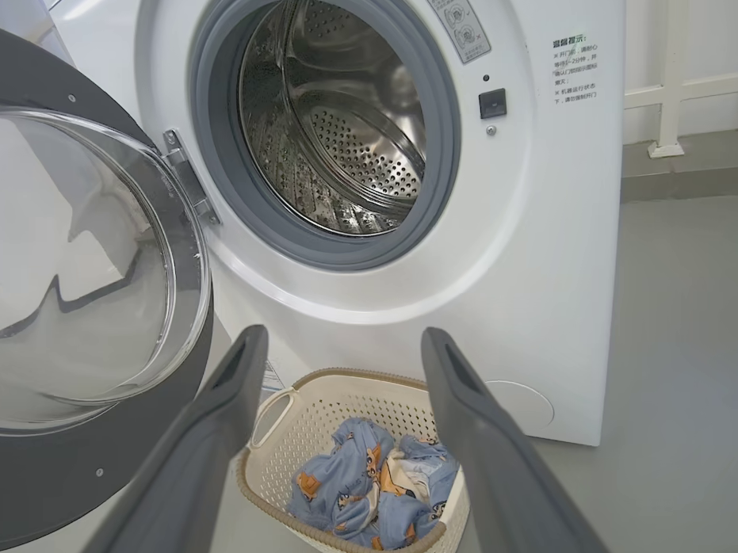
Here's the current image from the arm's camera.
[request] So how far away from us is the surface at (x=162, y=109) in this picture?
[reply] 45.9 cm
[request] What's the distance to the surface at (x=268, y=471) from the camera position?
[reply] 51.0 cm
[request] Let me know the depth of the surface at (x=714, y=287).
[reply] 71.9 cm
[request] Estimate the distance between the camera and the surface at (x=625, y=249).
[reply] 86.3 cm
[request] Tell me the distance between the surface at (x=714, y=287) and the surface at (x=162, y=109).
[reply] 93.3 cm
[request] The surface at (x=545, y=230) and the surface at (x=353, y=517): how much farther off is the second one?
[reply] 8.3 cm
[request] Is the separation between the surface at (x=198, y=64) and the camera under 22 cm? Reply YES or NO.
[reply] NO
